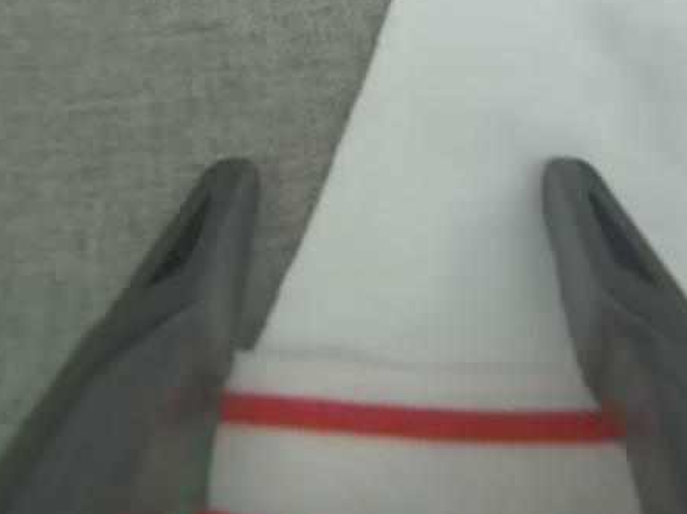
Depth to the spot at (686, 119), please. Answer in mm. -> 98 millimetres or so.
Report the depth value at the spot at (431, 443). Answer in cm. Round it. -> That's 9 centimetres.
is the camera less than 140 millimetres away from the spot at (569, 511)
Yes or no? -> Yes
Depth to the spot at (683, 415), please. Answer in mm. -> The spot at (683, 415) sits about 68 millimetres away.
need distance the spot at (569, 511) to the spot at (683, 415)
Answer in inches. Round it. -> Approximately 1 inch.
